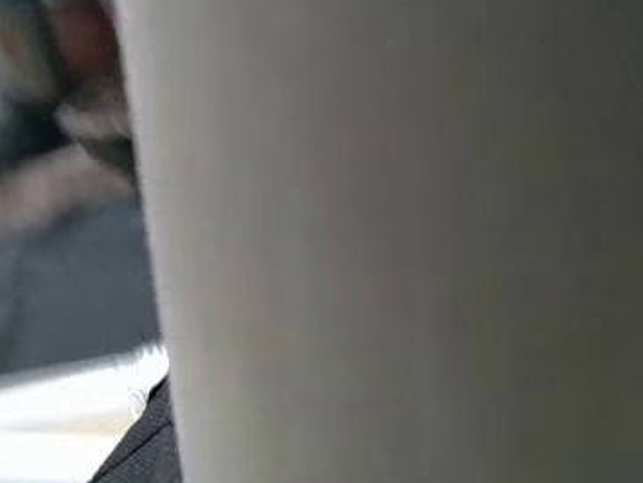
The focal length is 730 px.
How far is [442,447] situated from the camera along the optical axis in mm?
49

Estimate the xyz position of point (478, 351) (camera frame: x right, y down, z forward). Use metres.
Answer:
(0.010, 0.007, 0.046)

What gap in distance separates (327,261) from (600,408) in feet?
0.066

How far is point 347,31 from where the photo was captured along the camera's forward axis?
4.1 centimetres

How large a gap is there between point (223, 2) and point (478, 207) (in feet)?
0.064

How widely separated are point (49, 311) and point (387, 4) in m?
0.560

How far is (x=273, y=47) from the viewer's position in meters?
0.043

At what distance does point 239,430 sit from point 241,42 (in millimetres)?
29

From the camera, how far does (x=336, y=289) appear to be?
1.86 inches

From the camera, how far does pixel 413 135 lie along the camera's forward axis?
0.042 meters

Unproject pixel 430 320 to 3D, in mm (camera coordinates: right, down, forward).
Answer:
(7, 5, 46)

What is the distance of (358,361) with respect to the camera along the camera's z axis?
4.8 centimetres

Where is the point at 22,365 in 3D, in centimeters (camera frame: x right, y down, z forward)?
(-19.9, 8.2, 48.5)

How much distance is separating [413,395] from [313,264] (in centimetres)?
1.1

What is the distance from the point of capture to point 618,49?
0.038 m

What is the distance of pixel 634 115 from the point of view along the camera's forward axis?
40 mm

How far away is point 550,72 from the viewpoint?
1.54 inches
